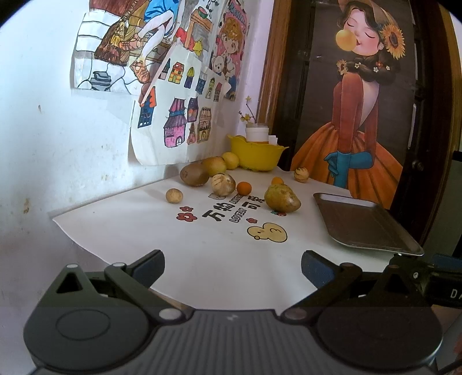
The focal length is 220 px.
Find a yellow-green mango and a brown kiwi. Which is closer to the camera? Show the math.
Yellow-green mango: pixel (282, 198), depth ~ 38.6 cm
Brown kiwi: pixel (194, 174), depth ~ 44.4 cm
Compare the depths: 38.6 < 44.4
Answer: yellow-green mango
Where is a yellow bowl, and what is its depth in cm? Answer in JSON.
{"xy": [255, 154], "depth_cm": 67.6}
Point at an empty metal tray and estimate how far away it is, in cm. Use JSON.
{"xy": [366, 225], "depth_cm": 40.3}
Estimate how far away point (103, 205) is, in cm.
28.5
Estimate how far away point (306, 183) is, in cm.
70.8
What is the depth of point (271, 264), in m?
0.239
